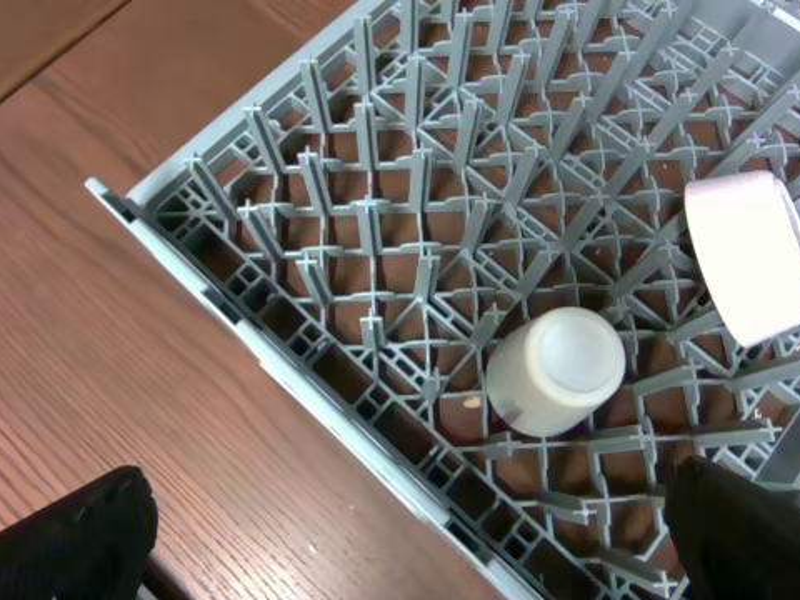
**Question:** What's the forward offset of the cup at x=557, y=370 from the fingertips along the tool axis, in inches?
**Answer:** 7.0in.

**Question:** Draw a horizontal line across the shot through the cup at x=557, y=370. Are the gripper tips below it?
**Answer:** Yes.

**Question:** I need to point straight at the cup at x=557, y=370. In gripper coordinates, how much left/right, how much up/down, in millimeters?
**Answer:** Right by 85mm and down by 92mm.

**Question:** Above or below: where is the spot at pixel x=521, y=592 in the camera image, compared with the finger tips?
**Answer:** Below.

